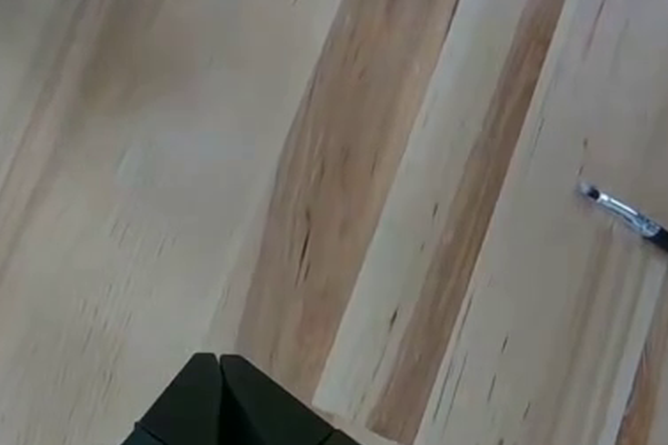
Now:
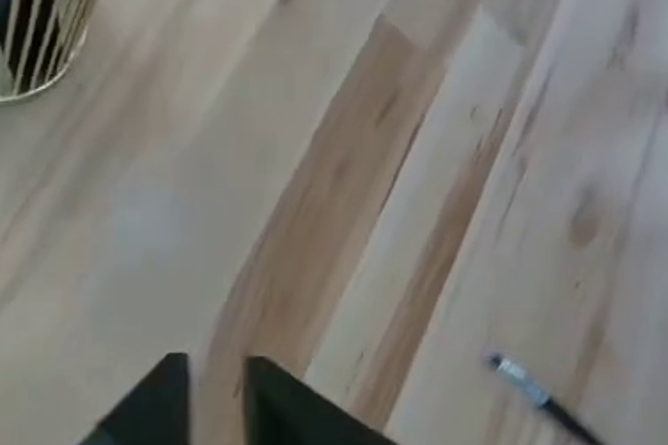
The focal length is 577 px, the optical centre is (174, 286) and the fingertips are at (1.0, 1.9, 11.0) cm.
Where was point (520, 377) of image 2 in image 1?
[621, 211]
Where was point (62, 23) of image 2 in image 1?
out of view
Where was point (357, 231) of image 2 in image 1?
[417, 68]
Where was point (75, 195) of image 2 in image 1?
[98, 71]
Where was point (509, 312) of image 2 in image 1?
[607, 135]
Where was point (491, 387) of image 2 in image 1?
[590, 221]
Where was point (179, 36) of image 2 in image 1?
out of view
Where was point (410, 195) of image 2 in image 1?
[475, 23]
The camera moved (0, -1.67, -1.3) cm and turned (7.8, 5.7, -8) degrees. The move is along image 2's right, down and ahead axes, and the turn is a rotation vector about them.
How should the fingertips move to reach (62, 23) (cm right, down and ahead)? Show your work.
Match in image 1: out of view, so can't triangulate
Depth by eye ≈ 18.2 cm
Right of the camera = (x - centre x) * depth / focal length = (62 - 174) * 18.2 / 577 = -3.5 cm
Down from the camera = (y - centre y) * depth / focal length = (23 - 286) * 18.2 / 577 = -8.3 cm
Offset = (right, down, depth) - fingertips = (-3.5, -8.3, 18.2) - (1.0, 1.9, 11.0) = (-4.5, -10.2, 7.2) cm
Between the fingers? no
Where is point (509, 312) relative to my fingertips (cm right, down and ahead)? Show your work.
Match in image 1: (607, 135)
Lens distortion: small
Corrected for the turn = (607, 135) rotated by (-7.8, -5.7, 8) degrees = (526, 276)
Disparity in y = 276 - 312 = -36 px
Pixels from centre = 276 - 286 = -10 px
Depth = (focal length * move down - pixels from centre * move ahead) / disparity = (577 * (-1.67) - (-10) * (-1.3)) / (-36) = (-963.59 - 13) / (-36) = -976.59 / (-36) = 27.1 cm
Right of the camera ≈ 15.9 cm
Down from the camera ≈ 1.3 cm
Offset = (right, down, depth) - fingertips = (15.9, 1.3, 27.1) - (1.0, 1.9, 11.0) = (14.9, -0.6, 16.1) cm
Between the fingers? no
